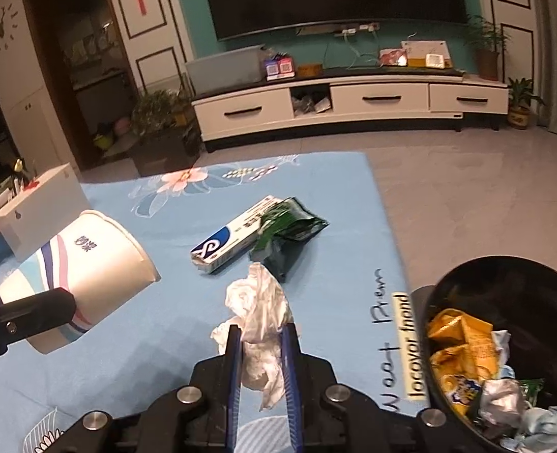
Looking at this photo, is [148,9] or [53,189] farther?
[148,9]

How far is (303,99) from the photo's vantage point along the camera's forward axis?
1.805 meters

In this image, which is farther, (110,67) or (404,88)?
(110,67)

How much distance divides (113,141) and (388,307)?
3.586 m

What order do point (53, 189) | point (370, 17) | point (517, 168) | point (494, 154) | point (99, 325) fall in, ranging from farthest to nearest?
point (370, 17)
point (494, 154)
point (517, 168)
point (53, 189)
point (99, 325)

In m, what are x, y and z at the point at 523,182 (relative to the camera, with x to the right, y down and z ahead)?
(1.174, -0.242, 1.157)

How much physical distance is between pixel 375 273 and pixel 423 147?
1.532 meters

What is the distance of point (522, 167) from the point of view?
126.8 centimetres

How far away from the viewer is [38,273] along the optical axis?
0.459 ft

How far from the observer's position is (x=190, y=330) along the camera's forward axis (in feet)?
0.936

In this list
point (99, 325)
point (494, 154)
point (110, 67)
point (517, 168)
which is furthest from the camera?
point (110, 67)

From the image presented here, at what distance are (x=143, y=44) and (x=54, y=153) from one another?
1451 millimetres

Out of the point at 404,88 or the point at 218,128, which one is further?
the point at 218,128

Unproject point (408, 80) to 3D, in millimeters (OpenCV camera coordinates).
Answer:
(767, -875, 1604)

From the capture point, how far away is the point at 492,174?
1.246 meters

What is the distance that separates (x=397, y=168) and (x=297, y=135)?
2.413 ft

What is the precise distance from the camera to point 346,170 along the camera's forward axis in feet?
1.640

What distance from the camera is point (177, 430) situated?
0.060 metres

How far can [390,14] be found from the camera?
5.172ft

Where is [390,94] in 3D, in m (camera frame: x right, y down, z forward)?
(0.663, -0.791, 1.663)

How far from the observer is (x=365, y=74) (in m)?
1.637

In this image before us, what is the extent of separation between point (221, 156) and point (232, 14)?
0.973 m

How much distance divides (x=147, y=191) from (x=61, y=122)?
8.401 ft
